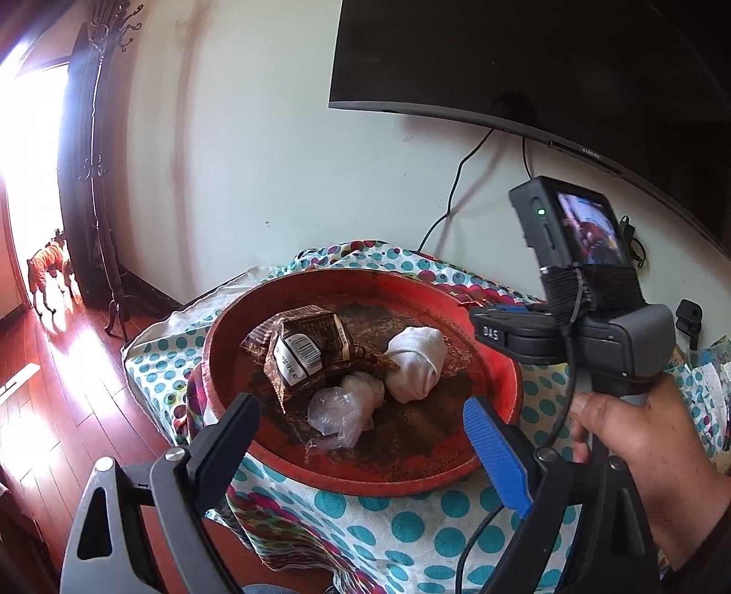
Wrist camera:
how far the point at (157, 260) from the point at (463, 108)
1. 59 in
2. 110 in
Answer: 1. 59 in
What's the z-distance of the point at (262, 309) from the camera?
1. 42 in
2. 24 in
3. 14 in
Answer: 3. 14 in
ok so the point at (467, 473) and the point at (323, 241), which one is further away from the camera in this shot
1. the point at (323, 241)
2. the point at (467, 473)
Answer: 1. the point at (323, 241)
